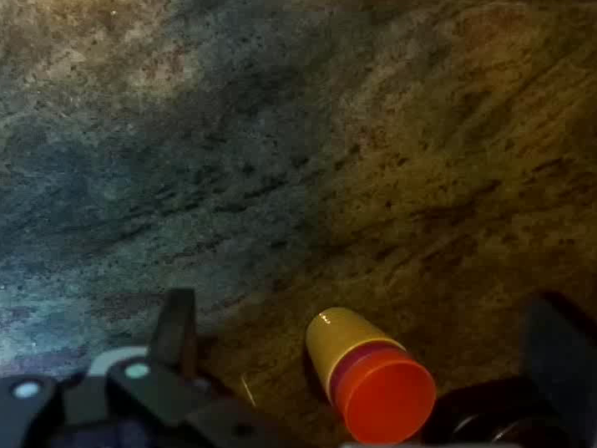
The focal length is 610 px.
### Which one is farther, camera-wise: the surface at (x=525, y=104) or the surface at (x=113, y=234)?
The surface at (x=525, y=104), I'd say.

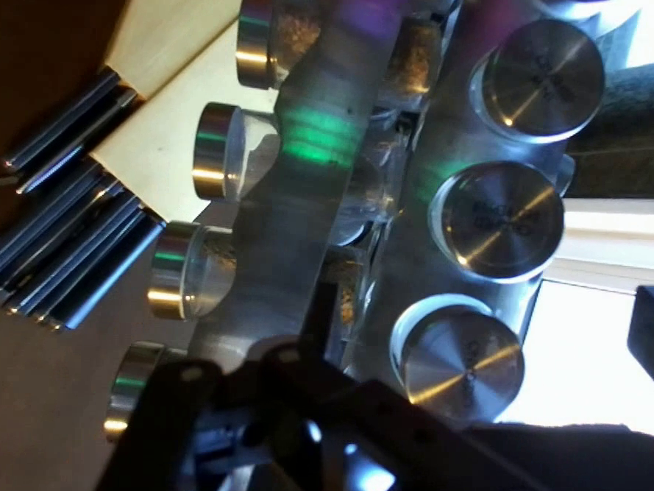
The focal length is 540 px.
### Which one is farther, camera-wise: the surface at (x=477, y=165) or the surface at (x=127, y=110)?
The surface at (x=127, y=110), I'd say.

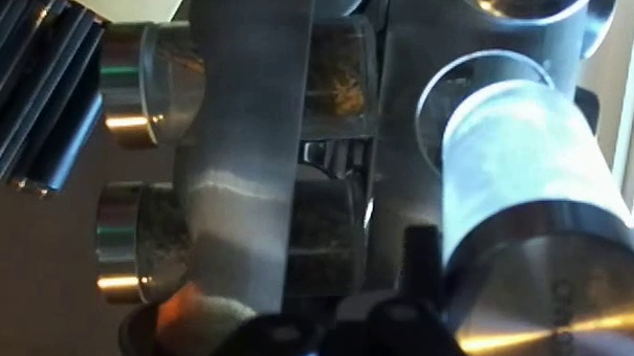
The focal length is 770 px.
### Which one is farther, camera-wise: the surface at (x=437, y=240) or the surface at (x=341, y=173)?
The surface at (x=341, y=173), I'd say.

